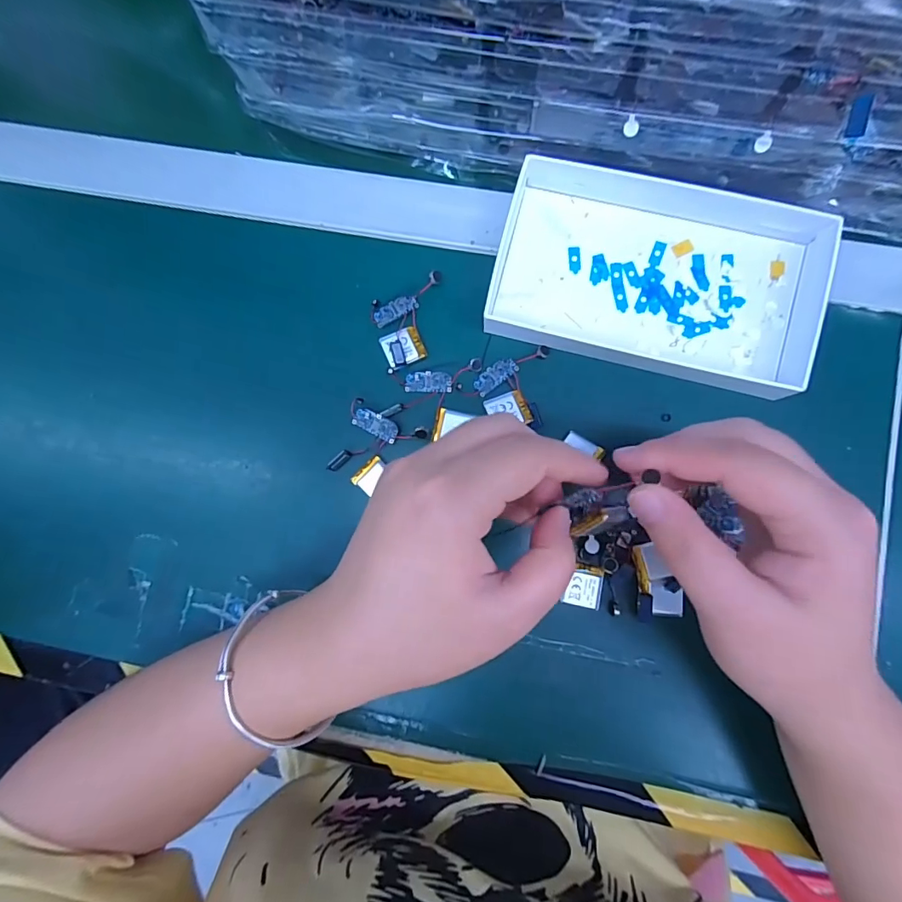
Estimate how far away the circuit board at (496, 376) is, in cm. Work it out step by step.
Opposite edges: (474, 390), (515, 361)
Real size ≈ 3.0 cm
Size in pixels = √((515 - 474)² + (390 - 361)²) = 50 px
Focal length ≈ 470 px
Depth = focal length · real size / size in pixels = 470 · 3.0 / 50 = 28.2 cm
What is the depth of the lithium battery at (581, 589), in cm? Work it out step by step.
Opposite edges: (589, 566), (580, 607)
Real size ≈ 2.3 cm
Size in pixels = √((589 - 580)² + (607 - 566)²) = 42 px
Depth = focal length · real size / size in pixels = 470 · 2.3 / 42 = 25.7 cm
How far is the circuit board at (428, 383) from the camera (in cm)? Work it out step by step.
Opposite edges: (404, 381), (453, 382)
Real size ≈ 2.9 cm
Size in pixels = √((453 - 404)² + (382 - 381)²) = 49 px
Depth = focal length · real size / size in pixels = 470 · 2.9 / 49 = 27.8 cm
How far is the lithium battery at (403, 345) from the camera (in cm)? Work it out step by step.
Opposite edges: (384, 355), (421, 339)
Real size ≈ 2.4 cm
Size in pixels = √((421 - 384)² + (355 - 339)²) = 40 px
Depth = focal length · real size / size in pixels = 470 · 2.4 / 40 = 28.2 cm
